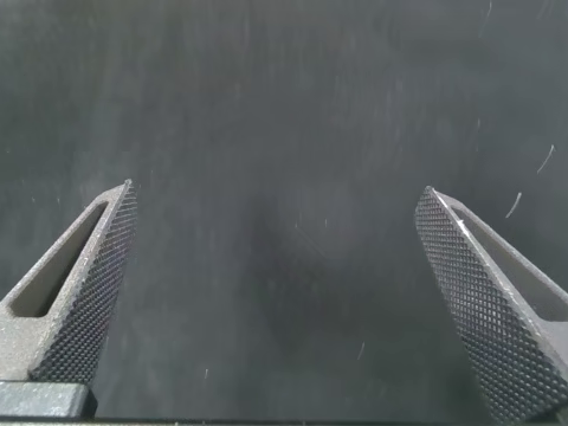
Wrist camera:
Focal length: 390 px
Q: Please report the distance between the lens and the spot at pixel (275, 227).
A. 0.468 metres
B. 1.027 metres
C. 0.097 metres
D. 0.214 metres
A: D.
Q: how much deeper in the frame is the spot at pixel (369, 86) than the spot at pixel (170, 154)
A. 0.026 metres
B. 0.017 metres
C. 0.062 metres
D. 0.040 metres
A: D.
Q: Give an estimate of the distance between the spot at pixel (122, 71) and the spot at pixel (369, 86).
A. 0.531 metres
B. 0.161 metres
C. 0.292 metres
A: B.
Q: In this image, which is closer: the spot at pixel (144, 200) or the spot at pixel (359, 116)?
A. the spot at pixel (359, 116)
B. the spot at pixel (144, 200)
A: B.
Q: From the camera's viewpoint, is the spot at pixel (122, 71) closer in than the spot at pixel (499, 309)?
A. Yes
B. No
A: B.
